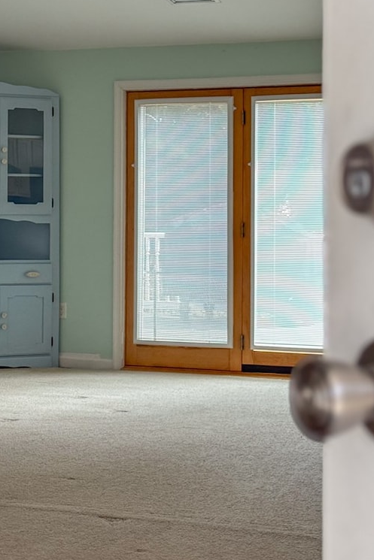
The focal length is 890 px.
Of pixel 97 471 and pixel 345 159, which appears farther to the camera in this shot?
pixel 97 471

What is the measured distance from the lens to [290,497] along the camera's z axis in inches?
125

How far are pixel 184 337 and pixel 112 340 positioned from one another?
1.76ft

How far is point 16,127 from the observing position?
20.9 feet

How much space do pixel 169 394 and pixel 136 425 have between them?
1026mm

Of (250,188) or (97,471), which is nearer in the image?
(97,471)

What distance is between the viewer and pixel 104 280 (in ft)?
21.5

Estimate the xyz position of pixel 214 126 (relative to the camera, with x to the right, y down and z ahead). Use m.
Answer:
(0.19, -1.10, 6.37)

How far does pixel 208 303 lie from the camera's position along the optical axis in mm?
6422

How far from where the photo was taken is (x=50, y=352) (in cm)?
653

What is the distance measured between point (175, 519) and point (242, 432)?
1440mm

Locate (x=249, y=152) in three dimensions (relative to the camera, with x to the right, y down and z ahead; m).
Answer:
(0.44, -0.90, 6.31)

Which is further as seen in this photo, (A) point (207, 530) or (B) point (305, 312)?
(B) point (305, 312)

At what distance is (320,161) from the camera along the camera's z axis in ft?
21.3

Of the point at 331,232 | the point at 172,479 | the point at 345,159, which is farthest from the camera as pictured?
the point at 172,479

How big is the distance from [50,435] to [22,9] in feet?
9.09

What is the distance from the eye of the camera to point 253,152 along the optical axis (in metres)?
6.32

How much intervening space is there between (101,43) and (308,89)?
1529 millimetres

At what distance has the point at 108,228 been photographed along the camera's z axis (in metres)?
6.53

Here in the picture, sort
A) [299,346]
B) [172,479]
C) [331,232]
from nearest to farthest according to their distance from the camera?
[331,232], [172,479], [299,346]

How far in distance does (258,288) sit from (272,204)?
0.61 metres

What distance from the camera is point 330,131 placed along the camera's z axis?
0.42 m

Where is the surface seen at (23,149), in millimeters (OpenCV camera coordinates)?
(-1176, -943, 6387)
